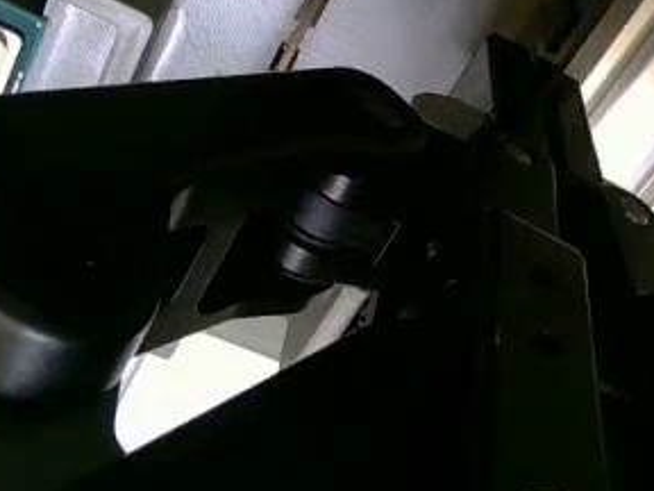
(1) Which is further into the scene, pixel (53, 32) or pixel (332, 148)?
Solution: Pixel (53, 32).
(2) What is the distance between the camera and pixel (1, 107)? In millimeters, please. Spell it out.
Solution: Eighty-eight millimetres.
(3) What distance is pixel (203, 162) from the camera at? In millimeters, please. Spell it out.
Solution: Ninety-three millimetres.
(4) How far into the scene is pixel (17, 157), counting from the camera? In millimeters, please. Spell it out.
Solution: Eighty-five millimetres.
(5) depth of pixel (464, 121)
In millimeters, please. Spell it out.
Solution: One hundred twenty-three millimetres.
(6) If I'm looking through this camera, how far away is pixel (387, 60)? In millimeters, please. Spell it out.
Solution: One hundred sixty-three millimetres.
